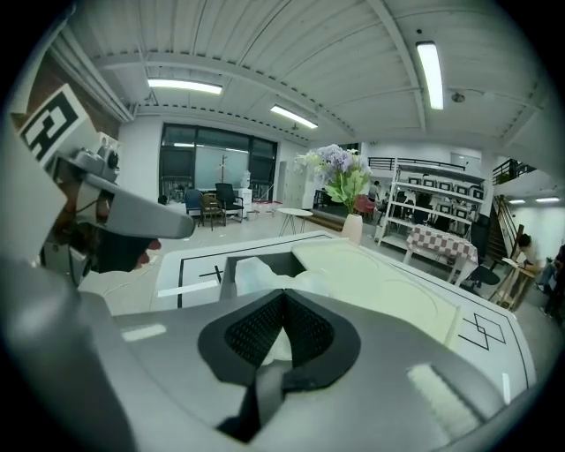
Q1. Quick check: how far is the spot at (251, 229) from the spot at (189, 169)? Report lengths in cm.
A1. 229.1 centimeters.

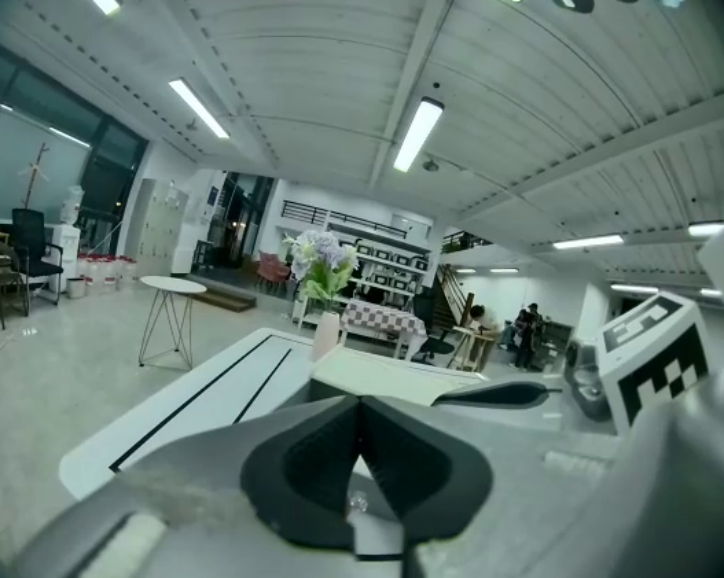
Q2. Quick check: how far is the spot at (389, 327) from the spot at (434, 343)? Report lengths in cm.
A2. 75.5 centimeters.

